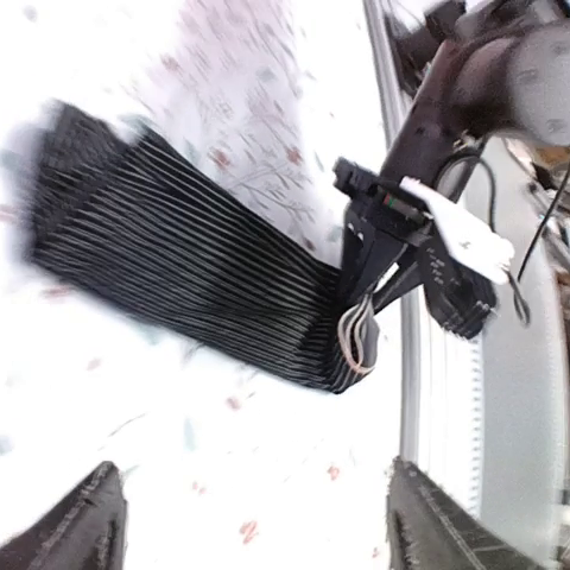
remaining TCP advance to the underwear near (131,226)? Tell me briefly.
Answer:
The underwear near (131,226): 13.8 centimetres.
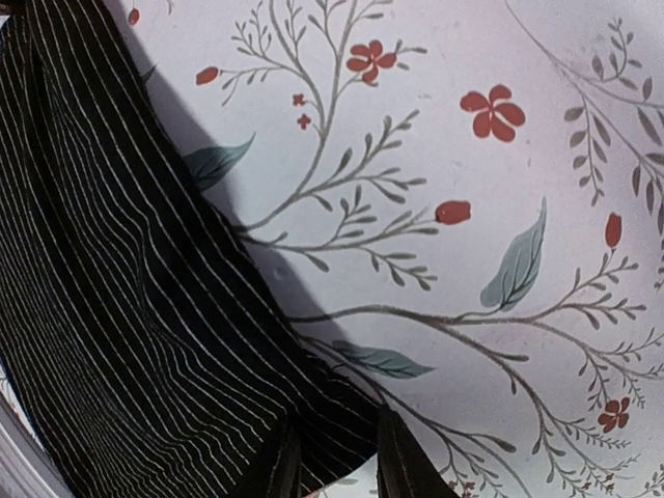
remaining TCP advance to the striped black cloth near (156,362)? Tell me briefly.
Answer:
The striped black cloth: 1.9 centimetres.
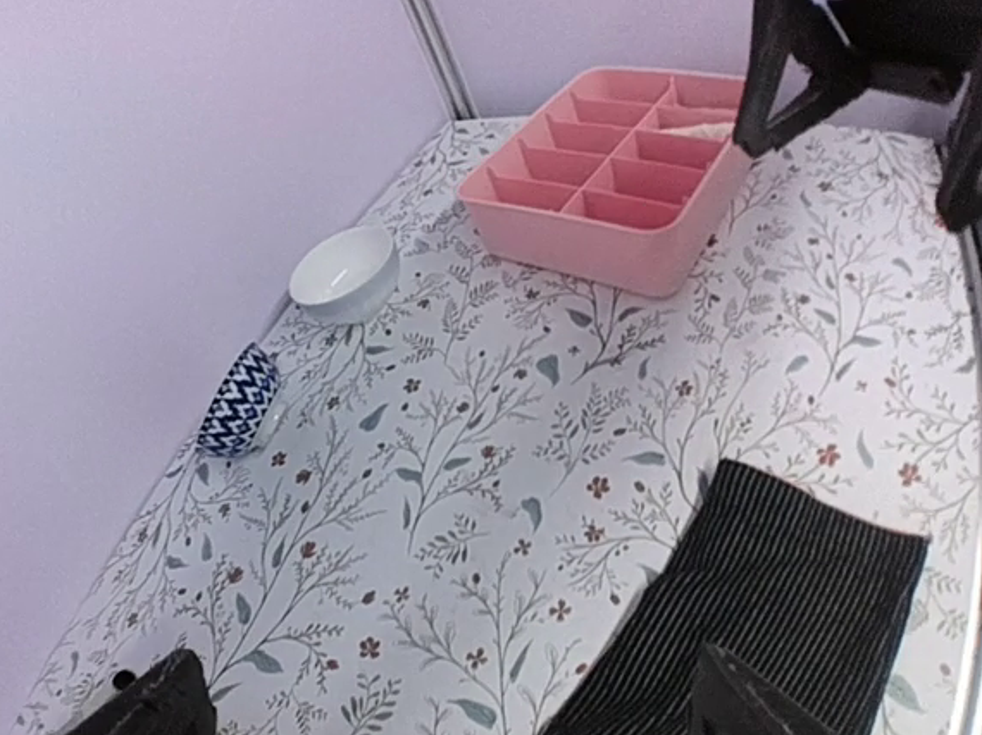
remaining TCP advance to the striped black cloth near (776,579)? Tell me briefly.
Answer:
The striped black cloth: 16.6 centimetres.
